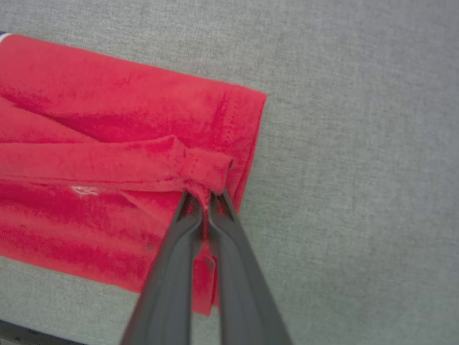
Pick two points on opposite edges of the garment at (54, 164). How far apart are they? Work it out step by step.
Physical span ≈ 12.5 cm
Opposite edges: (32, 263), (82, 49)
Span in pixels = √((82 − 32)² + (263 − 49)²) = 220 px
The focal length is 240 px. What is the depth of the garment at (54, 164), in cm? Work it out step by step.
Distance from the camera = focal length × physical span ÷ span in pixels = 240 × 12.5 ÷ 220 = 13.6 cm
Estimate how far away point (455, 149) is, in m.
0.137
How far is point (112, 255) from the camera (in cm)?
13.2
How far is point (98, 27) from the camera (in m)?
0.138
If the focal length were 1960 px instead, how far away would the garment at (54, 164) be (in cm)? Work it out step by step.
Distance from the camera = focal length × physical span ÷ span in pixels = 1960 × 12.5 ÷ 220 = 111.4 cm
